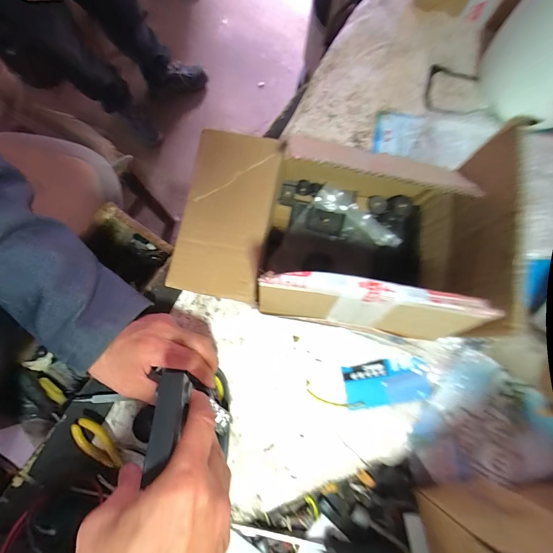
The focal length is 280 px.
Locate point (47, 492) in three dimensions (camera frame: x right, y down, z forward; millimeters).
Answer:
(-253, 240, 315)

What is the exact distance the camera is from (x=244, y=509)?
325 millimetres

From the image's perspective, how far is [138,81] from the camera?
1.142 m

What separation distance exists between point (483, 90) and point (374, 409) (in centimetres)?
50.2

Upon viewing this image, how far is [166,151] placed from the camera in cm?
124.2

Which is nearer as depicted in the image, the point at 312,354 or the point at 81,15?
the point at 312,354

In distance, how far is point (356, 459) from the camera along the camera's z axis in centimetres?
33.8

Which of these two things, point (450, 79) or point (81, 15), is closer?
point (450, 79)

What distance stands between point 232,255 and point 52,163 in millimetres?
705

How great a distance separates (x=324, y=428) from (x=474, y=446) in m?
0.182

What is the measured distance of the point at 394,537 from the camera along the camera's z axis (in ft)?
1.067

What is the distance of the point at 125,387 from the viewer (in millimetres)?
284

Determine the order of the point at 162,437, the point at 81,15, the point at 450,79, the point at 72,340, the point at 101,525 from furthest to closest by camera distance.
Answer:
the point at 81,15
the point at 450,79
the point at 72,340
the point at 162,437
the point at 101,525

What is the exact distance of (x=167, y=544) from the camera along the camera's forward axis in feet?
0.508

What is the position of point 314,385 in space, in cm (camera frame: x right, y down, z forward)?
(4.7, 13.7, 35.5)

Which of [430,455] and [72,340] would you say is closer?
[72,340]

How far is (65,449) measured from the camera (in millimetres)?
329

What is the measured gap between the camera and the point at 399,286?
19.7 centimetres

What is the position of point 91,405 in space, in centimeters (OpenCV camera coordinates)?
(-22.0, 15.3, 33.7)

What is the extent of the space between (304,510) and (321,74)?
0.591 metres

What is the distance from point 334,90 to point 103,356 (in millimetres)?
471

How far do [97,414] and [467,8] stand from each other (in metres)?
0.816

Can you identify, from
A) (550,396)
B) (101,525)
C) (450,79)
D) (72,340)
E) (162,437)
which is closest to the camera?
(101,525)
